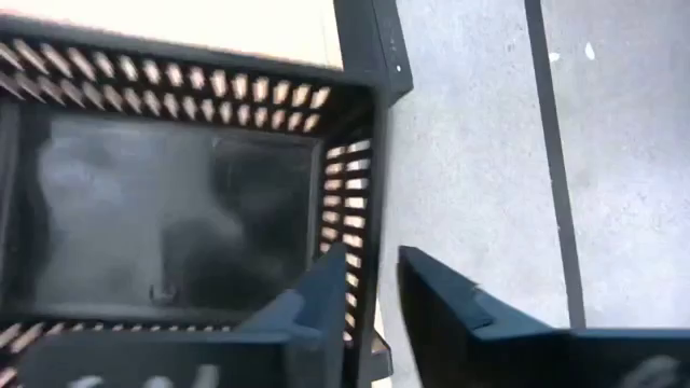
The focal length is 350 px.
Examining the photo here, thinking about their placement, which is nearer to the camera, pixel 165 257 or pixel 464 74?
pixel 165 257

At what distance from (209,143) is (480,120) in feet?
1.07

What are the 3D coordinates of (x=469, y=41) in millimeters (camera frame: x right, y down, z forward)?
(146, -178, 401)

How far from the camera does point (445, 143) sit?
39.5 cm

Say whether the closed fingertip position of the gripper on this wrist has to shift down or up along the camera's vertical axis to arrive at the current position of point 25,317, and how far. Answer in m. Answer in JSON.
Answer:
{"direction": "down", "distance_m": 0.041}

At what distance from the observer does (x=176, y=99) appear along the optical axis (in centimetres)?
15.8

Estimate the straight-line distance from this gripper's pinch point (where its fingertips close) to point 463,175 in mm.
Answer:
322

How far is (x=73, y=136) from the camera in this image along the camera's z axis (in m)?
0.17

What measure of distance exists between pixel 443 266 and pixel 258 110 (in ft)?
0.38

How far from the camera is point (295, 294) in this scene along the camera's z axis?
0.232 feet

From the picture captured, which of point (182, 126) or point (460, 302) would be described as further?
point (182, 126)

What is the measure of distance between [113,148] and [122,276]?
66 mm

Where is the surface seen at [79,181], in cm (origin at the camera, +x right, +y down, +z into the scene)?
(-13.1, -0.7, 17.1)

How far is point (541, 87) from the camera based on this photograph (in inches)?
17.07

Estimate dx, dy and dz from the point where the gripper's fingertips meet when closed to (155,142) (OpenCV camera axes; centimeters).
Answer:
(-10.6, -4.5, 6.7)

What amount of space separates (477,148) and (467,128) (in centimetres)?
2.6

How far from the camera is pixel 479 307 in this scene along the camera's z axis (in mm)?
66

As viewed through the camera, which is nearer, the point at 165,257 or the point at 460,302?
the point at 460,302

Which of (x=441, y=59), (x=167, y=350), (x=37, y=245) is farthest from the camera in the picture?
(x=441, y=59)

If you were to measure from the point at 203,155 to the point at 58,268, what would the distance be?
0.09m

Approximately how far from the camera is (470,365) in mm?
61

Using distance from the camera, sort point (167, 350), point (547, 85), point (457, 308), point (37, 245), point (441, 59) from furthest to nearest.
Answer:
point (547, 85), point (441, 59), point (37, 245), point (457, 308), point (167, 350)

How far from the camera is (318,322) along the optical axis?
0.06m

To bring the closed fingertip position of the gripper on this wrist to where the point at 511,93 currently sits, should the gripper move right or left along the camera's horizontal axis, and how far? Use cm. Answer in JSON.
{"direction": "right", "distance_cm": 19.2}

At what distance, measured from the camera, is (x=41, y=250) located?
16.9cm

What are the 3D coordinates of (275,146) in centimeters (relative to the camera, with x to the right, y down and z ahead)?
(-3.7, -2.7, 19.3)

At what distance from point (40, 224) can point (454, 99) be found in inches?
14.88
